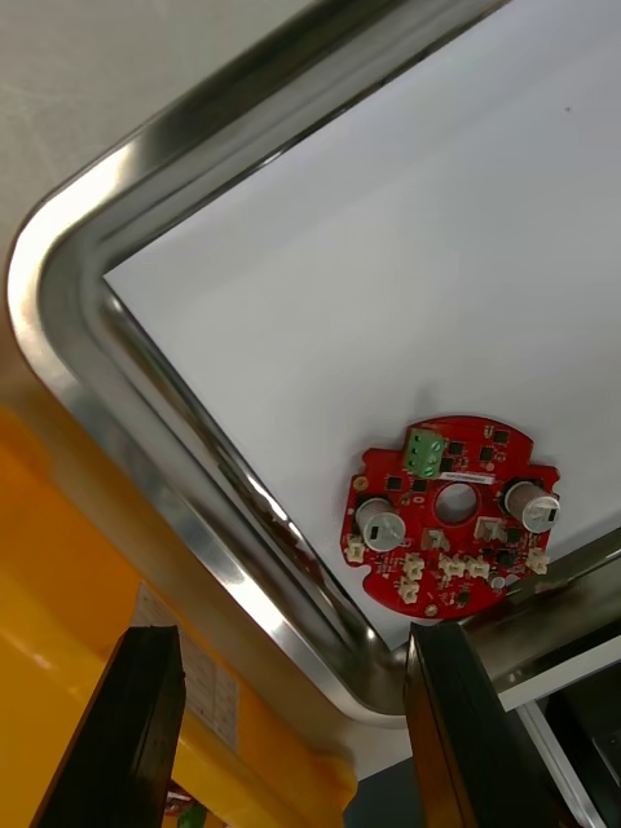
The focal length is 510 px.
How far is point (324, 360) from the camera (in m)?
0.188
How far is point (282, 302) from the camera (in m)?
0.178
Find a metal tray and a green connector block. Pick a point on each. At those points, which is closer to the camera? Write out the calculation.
Metal tray: pixel (61, 308), depth ≈ 15.3 cm
Green connector block: pixel (423, 453), depth ≈ 19.3 cm
Depths: 15.3 < 19.3
Closer to the camera: metal tray
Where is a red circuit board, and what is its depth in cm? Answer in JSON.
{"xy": [488, 458], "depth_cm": 20.4}
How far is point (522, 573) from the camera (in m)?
0.219
